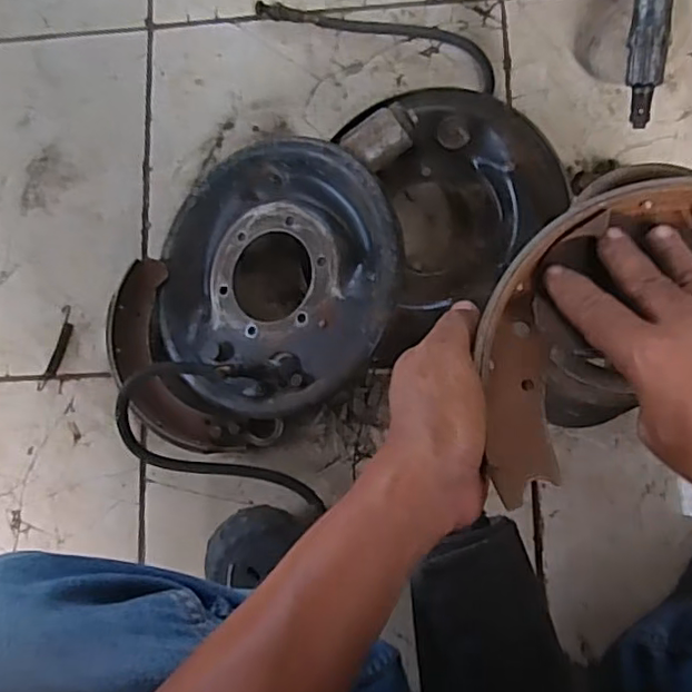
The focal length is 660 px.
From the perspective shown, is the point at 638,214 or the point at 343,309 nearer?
the point at 638,214

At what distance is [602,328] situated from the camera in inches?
11.63

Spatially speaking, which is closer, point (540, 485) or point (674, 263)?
point (674, 263)

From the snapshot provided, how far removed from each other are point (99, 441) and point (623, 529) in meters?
0.554

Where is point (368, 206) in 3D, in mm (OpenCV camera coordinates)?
(22, -129, 618)

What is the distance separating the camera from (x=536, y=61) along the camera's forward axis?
2.367 ft

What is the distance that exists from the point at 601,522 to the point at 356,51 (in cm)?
57.0

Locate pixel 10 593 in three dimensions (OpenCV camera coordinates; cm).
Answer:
(-14.1, 10.5, 27.8)

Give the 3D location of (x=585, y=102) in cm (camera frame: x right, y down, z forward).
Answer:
(25.8, -26.0, 70.7)

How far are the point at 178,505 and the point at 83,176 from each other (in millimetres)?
384

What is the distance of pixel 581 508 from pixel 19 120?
0.749 meters

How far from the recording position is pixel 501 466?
1.007 feet

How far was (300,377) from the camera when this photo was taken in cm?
62.3

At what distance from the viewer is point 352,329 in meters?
0.615

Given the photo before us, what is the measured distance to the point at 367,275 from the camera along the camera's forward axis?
0.627 metres

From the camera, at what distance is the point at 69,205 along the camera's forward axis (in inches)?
29.97

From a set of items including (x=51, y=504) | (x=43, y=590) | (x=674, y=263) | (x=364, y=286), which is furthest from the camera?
(x=51, y=504)

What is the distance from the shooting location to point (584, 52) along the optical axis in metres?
0.712

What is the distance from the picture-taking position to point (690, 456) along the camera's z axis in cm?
26.4

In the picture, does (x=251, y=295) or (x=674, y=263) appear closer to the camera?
(x=674, y=263)

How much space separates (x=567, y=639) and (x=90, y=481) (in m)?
0.513

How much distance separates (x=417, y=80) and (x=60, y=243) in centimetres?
43.6

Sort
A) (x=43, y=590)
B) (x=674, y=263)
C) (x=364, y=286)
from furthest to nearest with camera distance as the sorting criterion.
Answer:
1. (x=364, y=286)
2. (x=674, y=263)
3. (x=43, y=590)
